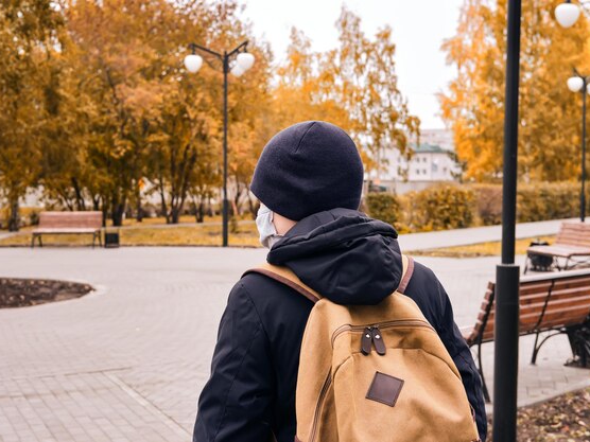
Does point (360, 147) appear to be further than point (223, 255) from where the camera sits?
Yes

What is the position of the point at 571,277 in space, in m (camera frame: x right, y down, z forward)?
(2.22, 0.45, 6.37)

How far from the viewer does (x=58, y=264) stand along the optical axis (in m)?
16.5

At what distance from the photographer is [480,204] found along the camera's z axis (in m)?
29.1

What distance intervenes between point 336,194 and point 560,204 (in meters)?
31.8

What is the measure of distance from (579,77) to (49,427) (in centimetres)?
2286

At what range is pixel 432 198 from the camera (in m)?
27.7

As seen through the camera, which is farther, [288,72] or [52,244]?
[288,72]

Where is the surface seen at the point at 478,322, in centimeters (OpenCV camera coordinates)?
(138, 77, 596)

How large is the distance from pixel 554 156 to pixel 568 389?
35.0 meters

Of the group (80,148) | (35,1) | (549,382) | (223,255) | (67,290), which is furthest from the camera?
(80,148)

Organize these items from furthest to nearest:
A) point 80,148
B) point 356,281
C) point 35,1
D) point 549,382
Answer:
point 80,148, point 35,1, point 549,382, point 356,281

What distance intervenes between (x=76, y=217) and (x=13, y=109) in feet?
13.4

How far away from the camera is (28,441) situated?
4.98 meters

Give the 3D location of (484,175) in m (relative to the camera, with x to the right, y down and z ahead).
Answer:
(10.19, -2.46, 42.66)

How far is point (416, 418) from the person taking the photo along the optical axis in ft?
5.55

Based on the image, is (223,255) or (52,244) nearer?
(223,255)

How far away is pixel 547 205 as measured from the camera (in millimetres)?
31552

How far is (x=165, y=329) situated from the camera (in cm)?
898

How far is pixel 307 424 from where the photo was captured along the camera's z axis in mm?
1745

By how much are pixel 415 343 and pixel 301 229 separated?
0.40 meters

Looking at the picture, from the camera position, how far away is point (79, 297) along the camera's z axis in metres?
11.5

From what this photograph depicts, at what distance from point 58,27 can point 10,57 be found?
2.77 metres
